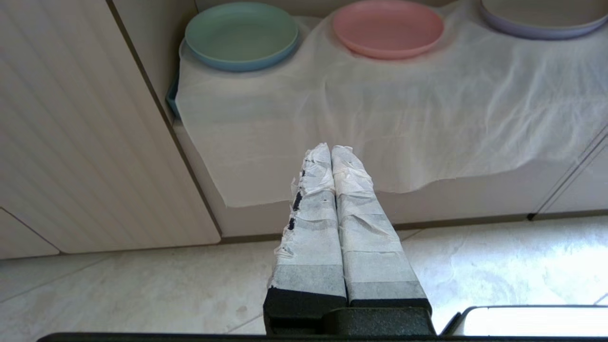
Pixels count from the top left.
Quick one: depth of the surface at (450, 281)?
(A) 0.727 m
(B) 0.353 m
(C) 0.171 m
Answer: (A)
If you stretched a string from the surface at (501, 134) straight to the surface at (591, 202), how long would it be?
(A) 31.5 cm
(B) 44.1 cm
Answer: (B)
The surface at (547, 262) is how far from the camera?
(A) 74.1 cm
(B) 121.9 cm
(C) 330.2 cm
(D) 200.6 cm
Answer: (A)
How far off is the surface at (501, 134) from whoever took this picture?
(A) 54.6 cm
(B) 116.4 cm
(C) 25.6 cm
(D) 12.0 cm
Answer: (A)
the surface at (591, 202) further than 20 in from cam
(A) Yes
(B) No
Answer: (A)
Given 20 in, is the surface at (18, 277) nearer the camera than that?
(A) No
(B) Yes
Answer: (A)
